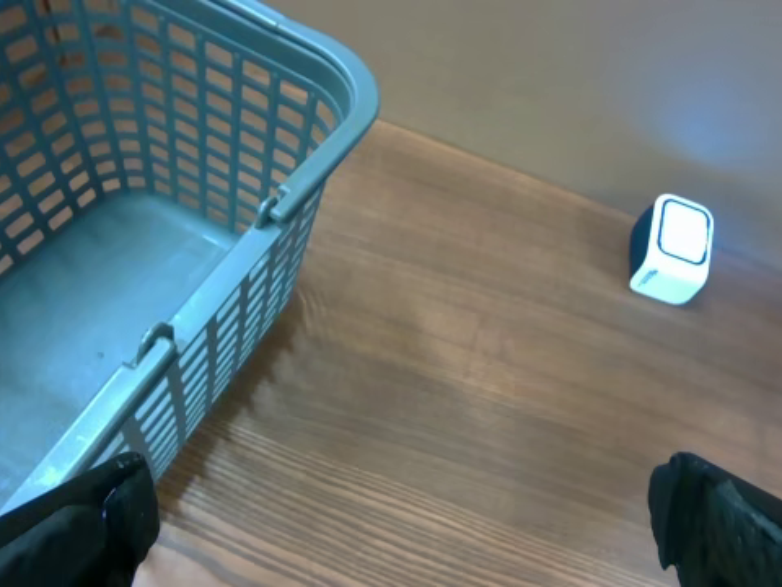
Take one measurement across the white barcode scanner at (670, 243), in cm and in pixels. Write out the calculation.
Real span ≈ 14.4 cm
Endpoints: (666, 302), (675, 196)
Span in the image = √((675 - 666)² + (302 - 196)²) = 106 px
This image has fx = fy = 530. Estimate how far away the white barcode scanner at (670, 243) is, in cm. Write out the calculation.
Depth = focal length × real span / span in the image = 530 × 14.4 / 106 = 72.0 cm
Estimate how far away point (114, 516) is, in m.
0.08
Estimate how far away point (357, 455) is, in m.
0.51
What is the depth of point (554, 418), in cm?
59.0
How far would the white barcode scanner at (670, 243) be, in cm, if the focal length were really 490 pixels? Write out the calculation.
Depth = focal length × real span / span in the image = 490 × 14.4 / 106 = 66.6 cm
